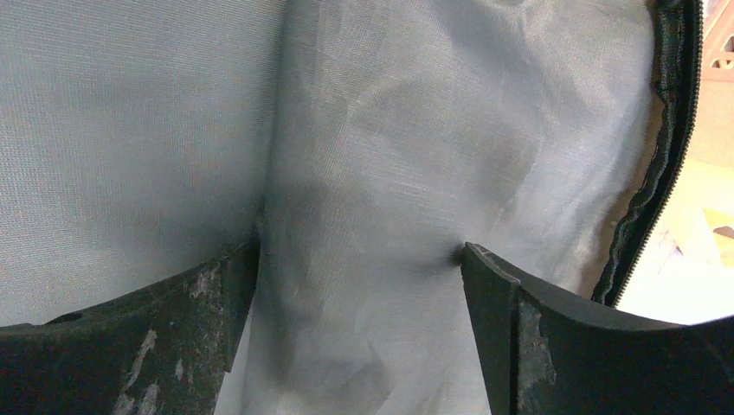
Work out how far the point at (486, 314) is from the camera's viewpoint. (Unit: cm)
11.4 cm
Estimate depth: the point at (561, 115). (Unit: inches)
6.0 in
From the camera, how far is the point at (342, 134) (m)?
0.119 m
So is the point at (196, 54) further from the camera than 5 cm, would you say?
Yes
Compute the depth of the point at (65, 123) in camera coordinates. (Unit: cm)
9.7 cm
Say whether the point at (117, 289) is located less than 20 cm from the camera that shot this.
Yes
